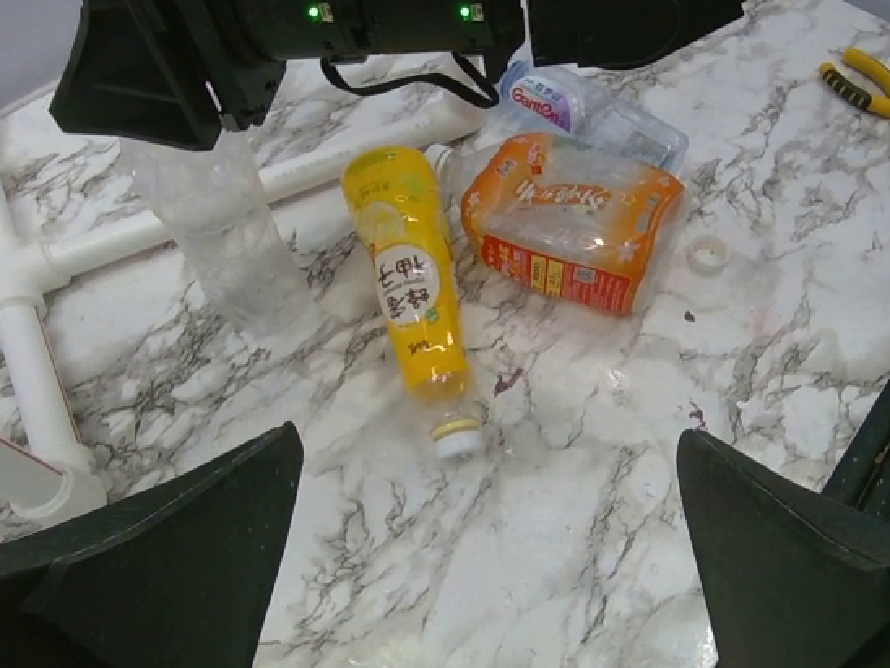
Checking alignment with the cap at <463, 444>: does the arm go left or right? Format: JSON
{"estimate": "left"}
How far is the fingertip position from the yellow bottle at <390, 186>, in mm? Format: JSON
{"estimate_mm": 318}
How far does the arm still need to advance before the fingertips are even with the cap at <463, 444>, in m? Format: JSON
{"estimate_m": 0.148}
